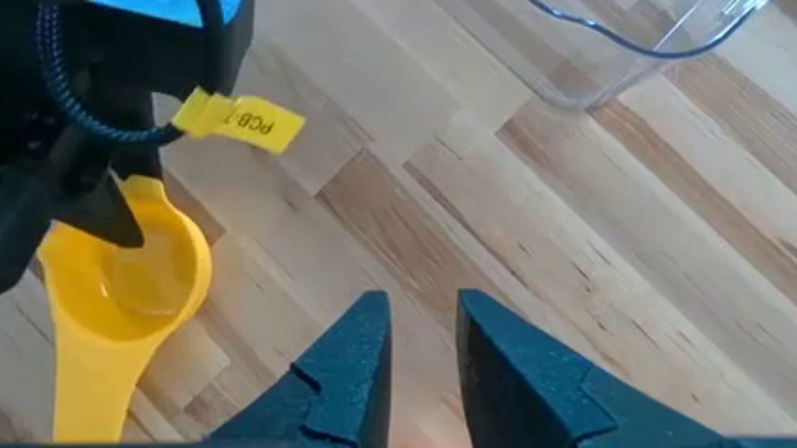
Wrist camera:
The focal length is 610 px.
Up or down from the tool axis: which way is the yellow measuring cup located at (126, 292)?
down
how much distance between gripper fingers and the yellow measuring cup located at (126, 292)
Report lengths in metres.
0.246 m
